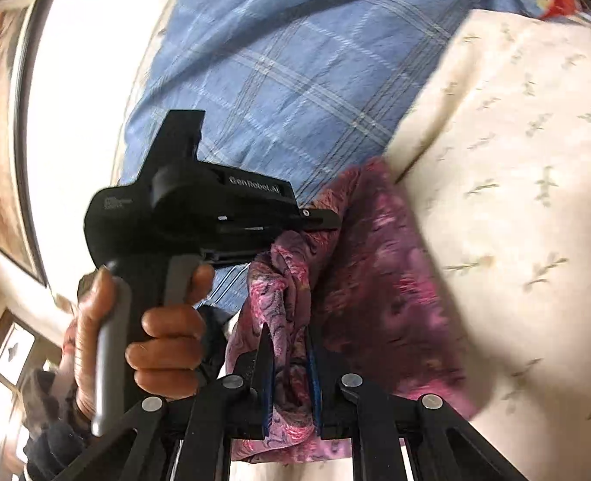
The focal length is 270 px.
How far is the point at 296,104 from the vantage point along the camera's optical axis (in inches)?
12.72

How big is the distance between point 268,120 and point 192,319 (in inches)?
12.10

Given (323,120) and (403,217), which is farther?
(323,120)

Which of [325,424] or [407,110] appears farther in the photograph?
[407,110]

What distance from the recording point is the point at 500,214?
11.6cm

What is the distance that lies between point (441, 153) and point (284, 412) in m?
0.219

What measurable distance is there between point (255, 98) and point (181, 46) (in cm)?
18.4

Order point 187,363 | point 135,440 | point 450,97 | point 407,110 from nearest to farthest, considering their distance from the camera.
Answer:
1. point 135,440
2. point 187,363
3. point 450,97
4. point 407,110

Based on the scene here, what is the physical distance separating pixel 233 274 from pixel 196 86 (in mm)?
357

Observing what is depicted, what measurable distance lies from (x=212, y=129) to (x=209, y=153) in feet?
0.137

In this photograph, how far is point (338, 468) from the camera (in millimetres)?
115

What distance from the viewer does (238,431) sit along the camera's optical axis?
0.195 feet

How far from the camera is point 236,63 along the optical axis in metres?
0.323

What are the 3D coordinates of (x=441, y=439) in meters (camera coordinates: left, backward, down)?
(-0.038, -0.046, 0.049)

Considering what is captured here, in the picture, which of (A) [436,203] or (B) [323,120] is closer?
(A) [436,203]

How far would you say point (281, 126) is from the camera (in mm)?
345

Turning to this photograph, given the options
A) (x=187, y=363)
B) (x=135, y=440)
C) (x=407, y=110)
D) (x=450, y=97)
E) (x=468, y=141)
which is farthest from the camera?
(x=407, y=110)

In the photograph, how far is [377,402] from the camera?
0.062 metres

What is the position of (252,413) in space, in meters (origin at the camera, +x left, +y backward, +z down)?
(0.012, -0.064, 0.049)

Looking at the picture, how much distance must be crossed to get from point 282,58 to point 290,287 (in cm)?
32.4

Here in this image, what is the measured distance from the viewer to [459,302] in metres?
0.118

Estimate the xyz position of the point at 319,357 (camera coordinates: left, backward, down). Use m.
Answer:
(-0.009, -0.087, 0.041)

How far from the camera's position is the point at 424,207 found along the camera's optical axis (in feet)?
0.612
